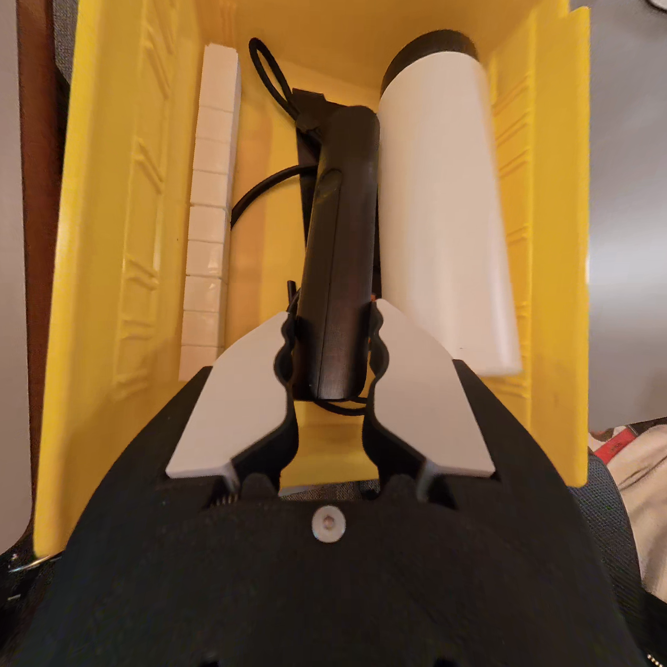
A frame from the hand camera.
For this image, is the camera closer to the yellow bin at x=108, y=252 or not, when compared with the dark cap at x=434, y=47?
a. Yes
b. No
a
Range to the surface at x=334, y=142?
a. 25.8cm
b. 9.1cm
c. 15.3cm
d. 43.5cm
c
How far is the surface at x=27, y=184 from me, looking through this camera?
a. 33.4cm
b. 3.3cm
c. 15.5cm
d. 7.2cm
c
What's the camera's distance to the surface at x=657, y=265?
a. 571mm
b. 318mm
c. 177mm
b
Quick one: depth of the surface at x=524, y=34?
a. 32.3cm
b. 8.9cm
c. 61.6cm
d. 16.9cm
d
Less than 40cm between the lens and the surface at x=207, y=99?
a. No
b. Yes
b
